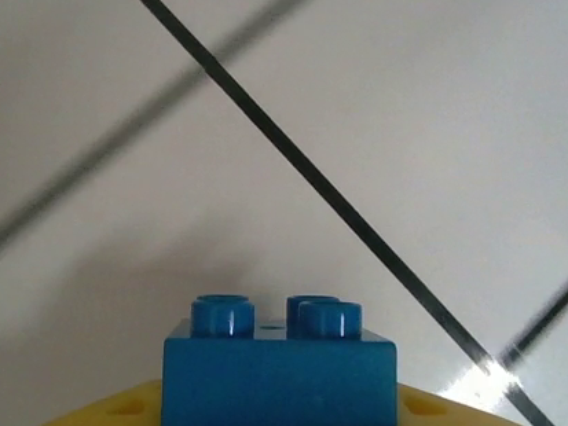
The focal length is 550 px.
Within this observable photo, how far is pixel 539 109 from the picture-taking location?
14.2cm

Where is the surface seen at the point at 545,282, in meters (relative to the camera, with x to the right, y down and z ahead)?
(0.063, 0.017, 0.135)

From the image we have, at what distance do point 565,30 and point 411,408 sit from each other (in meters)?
0.115

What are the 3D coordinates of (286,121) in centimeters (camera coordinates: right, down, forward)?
(0.1, -2.2, 13.2)

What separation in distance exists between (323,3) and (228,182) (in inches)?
2.06

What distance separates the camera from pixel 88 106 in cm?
12.6

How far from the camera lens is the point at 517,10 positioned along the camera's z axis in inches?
5.72

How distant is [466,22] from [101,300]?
4.49 inches

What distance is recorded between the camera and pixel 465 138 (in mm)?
138

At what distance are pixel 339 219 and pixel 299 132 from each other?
0.075 feet

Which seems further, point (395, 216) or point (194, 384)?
point (395, 216)

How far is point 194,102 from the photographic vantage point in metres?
0.130

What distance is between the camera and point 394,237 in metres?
0.131

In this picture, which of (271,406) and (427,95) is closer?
(271,406)

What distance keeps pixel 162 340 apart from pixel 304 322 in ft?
0.184

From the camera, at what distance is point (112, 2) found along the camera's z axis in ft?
0.429

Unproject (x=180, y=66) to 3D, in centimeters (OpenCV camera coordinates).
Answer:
(-2.5, -3.6, 13.1)

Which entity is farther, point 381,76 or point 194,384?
point 381,76

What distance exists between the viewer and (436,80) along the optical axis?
0.456ft

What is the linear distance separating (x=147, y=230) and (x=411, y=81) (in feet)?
0.244

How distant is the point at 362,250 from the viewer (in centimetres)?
12.9
